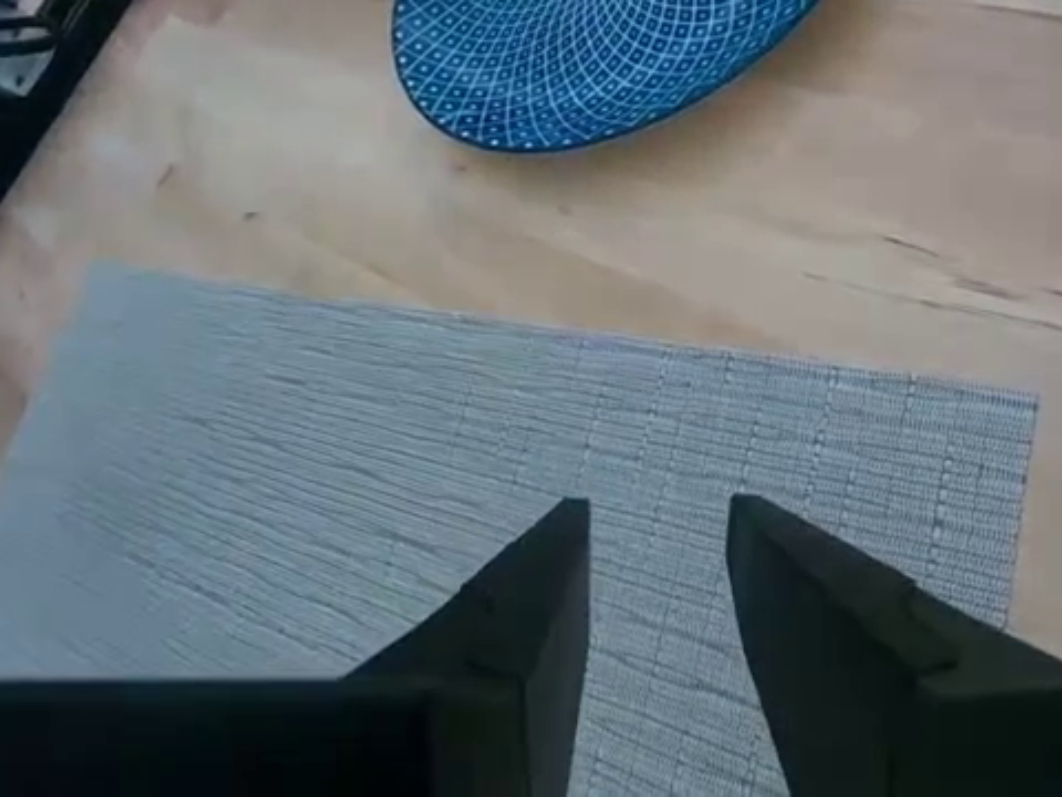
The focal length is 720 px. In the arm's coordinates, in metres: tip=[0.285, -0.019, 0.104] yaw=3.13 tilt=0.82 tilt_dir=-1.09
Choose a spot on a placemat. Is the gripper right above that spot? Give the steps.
Placemat: at (430, 488)
Spot straight below the gripper: (804, 587)
Error right in the image ≈ -0.133 m
Error up in the image ≈ 0.040 m
Image right, in the arm's axes = (cos(yaw), sin(yaw)) = (cos(3.13), sin(3.13)) = (-1.000, 0.012)
Image up, in the arm's axes = (-sin(yaw), cos(yaw)) = (-0.012, -1.000)
Move = error right * image right + error up * image up = -0.133 * (-1.000, 0.012) + 0.040 * (-0.012, -1.000) = (0.133, -0.042) m
Target = tip + move = (0.285, -0.019) + (0.133, -0.042) = (0.418, -0.061) m
Distance to move = sqrt(0.133^2 + (-0.042)^2) = 0.139 m
Lined up (within 0.02 m)? 0.139 >= 0.02, so no
